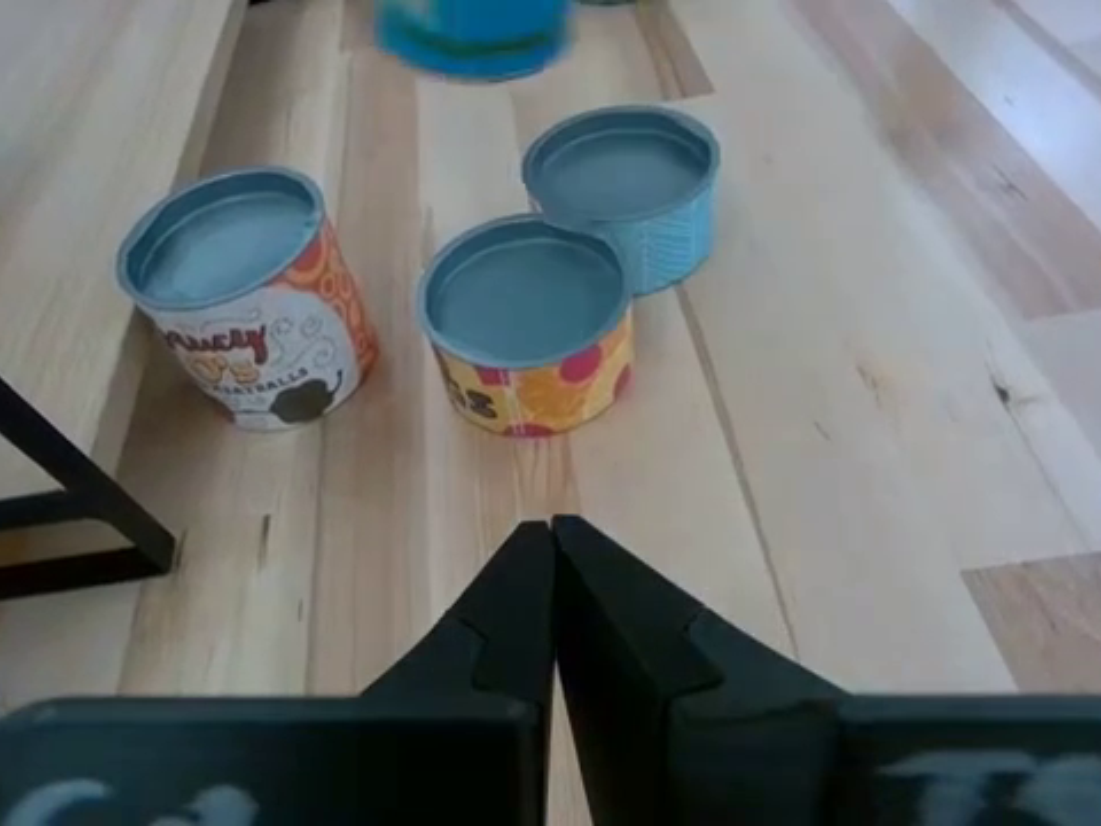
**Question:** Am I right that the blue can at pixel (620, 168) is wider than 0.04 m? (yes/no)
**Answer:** yes

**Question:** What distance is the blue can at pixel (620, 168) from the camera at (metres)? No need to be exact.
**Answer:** 0.25 m

